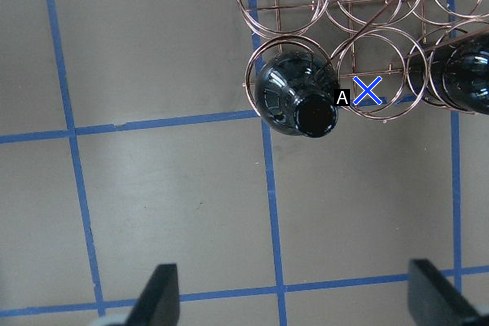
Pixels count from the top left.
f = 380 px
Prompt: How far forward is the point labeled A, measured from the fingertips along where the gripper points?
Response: 0.314 m ahead.

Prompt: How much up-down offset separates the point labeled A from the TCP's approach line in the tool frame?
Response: Should be 0.079 m up.

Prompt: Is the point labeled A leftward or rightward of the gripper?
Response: Right.

